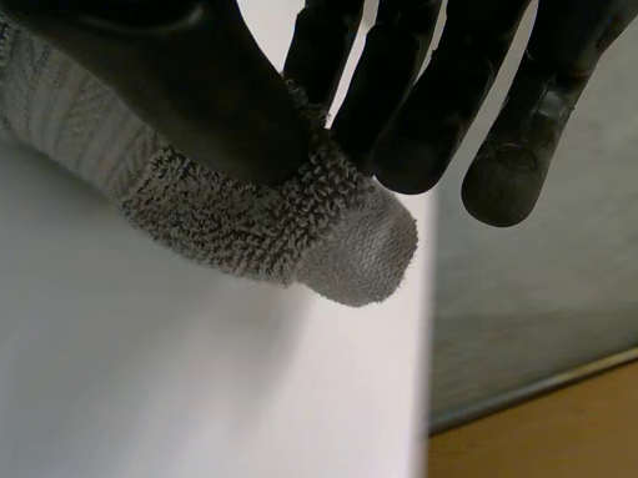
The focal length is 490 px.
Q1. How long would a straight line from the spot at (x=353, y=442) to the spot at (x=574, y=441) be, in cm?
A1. Roughly 61.0 cm

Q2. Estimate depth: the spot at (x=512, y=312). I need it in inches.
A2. Roughly 31.2 in

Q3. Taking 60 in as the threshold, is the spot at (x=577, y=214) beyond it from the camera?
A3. No

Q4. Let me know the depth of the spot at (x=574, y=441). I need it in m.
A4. Roughly 0.702 m

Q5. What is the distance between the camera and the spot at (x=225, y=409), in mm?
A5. Roughly 196 mm

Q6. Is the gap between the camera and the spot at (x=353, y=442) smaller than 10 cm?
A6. No

